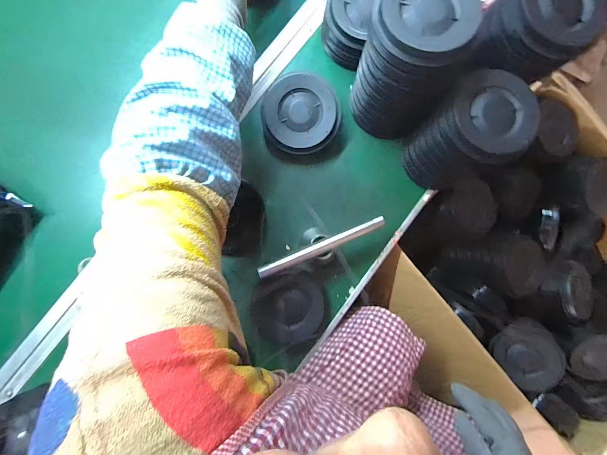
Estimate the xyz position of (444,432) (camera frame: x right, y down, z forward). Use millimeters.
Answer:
(248, 359, 528)

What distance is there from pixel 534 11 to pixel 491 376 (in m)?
0.590

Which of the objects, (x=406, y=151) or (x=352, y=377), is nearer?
(x=352, y=377)

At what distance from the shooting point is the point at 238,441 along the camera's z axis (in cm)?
18.0

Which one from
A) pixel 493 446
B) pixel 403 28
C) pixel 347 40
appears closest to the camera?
pixel 403 28

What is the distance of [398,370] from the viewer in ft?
1.506

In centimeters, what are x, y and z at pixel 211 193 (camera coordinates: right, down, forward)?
(-9.1, -3.3, 29.7)

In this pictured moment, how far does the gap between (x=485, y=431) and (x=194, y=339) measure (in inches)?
16.66

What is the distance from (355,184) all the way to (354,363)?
0.287 m

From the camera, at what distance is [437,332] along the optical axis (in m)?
0.602

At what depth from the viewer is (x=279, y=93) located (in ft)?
1.520

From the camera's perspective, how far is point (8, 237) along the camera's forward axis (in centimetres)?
46.5

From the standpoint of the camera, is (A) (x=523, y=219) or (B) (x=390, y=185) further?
(A) (x=523, y=219)

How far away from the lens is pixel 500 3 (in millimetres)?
362

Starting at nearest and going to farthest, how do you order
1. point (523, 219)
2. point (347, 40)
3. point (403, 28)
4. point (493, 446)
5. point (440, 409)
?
point (403, 28) → point (493, 446) → point (347, 40) → point (440, 409) → point (523, 219)

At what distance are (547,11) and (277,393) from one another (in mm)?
511

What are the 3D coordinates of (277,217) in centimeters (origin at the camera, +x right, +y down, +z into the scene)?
(-4.3, -1.7, 50.0)

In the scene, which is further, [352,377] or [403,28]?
[352,377]

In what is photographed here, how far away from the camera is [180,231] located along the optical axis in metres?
0.246

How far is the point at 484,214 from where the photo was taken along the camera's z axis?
1.945 feet

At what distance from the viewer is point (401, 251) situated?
55.3cm

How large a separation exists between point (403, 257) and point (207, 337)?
42.5 cm

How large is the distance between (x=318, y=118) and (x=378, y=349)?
14.56 inches
